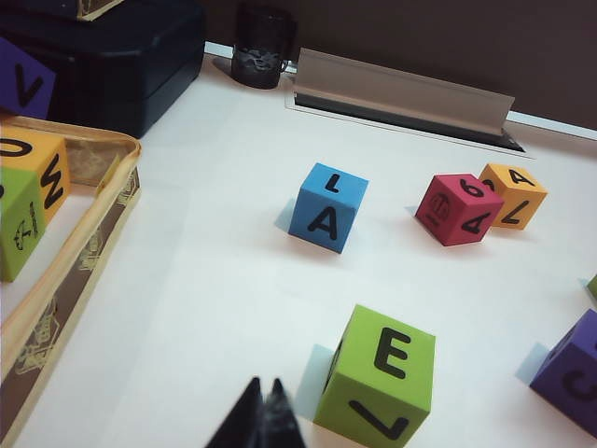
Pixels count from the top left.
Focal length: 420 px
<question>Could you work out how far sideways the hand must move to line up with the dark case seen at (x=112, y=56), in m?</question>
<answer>Left 0.164 m</answer>
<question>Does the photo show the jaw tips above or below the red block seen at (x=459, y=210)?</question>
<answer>Below</answer>
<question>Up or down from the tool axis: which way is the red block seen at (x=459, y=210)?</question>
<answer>Down</answer>
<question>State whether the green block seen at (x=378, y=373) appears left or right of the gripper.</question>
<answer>Right</answer>
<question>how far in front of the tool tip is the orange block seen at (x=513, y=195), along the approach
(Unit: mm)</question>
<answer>341 mm</answer>
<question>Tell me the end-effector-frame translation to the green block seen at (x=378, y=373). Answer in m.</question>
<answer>Right 0.045 m, down 0.090 m, forward 0.087 m</answer>
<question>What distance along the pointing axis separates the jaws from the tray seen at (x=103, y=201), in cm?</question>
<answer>18.5 cm</answer>
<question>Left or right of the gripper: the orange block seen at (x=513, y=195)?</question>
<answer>Right</answer>
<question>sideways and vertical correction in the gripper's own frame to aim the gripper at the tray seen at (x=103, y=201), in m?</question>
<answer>Left 0.126 m, down 0.042 m</answer>
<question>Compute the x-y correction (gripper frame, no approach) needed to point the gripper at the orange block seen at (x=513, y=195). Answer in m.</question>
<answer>Right 0.222 m, down 0.109 m</answer>
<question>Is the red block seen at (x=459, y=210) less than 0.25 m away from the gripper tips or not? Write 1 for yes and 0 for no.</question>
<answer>0</answer>
